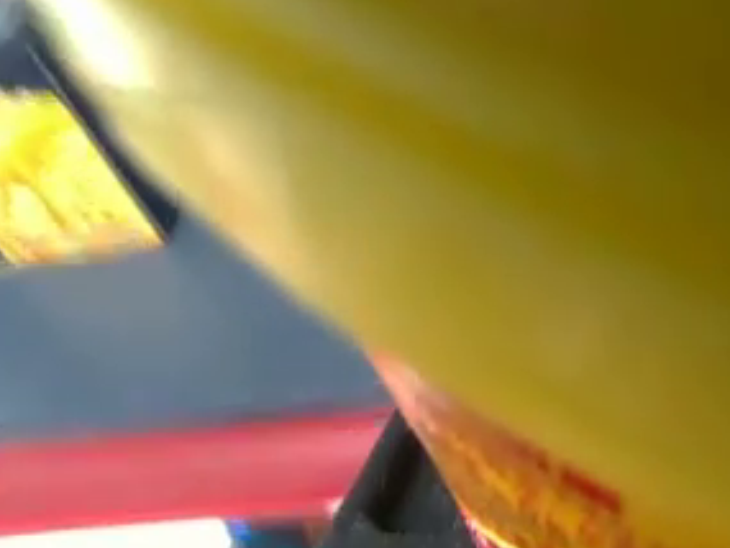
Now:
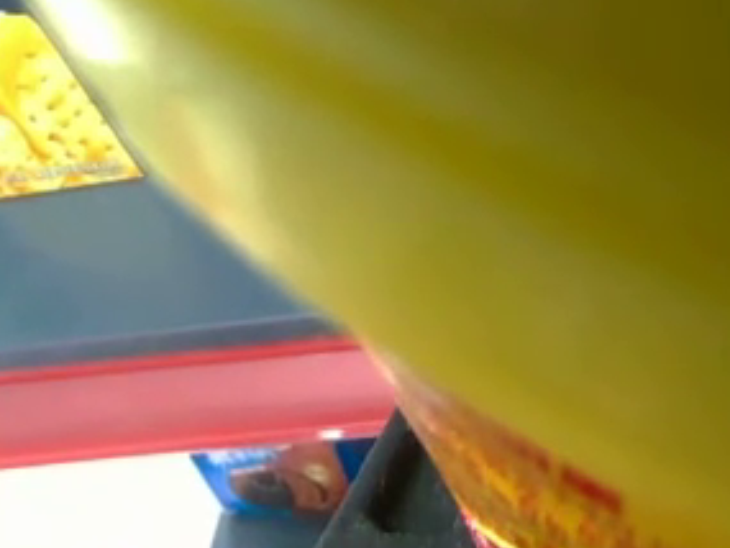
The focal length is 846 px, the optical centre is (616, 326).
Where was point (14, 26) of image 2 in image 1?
[37, 102]
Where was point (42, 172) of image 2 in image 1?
[64, 241]
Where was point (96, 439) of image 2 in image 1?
[115, 507]
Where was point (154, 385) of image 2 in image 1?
[174, 457]
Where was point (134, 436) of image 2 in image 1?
[153, 505]
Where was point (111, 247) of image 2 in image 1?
[130, 314]
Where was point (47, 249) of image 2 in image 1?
[67, 315]
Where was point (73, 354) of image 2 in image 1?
[94, 426]
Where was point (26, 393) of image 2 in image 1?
[48, 463]
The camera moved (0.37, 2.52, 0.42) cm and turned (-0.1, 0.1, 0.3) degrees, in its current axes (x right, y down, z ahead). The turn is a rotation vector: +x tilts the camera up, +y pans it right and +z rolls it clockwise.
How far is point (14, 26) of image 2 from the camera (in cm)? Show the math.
In image 1: (37, 102)
Lens distortion: small
Corrected for the turn = (37, 102) rotated by (0.1, -0.1, -0.3) degrees = (33, 103)
Shift in y = 103 - 26 = 77 px
Pixels from centre = 103 - 326 = -223 px
Depth = (focal length × move down - pixels from centre × move ahead) / shift = (846 × 2.52 - (-223) × 0.42) / 77 = (2131.92 - (-93.66)) / 77 = 2225.58 / 77 = 28.9 cm
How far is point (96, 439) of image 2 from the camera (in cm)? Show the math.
In image 1: (115, 507)
Lens distortion: small
Corrected for the turn = (115, 507) rotated by (0.1, -0.1, -0.3) degrees = (114, 508)
Shift in y = 508 - 439 = 69 px
Pixels from centre = 508 - 326 = 182 px
Depth = (focal length × move down - pixels from centre × move ahead) / shift = (846 × 2.52 - 182 × 0.42) / 69 = (2131.92 - 76.44) / 69 = 2055.48 / 69 = 29.8 cm
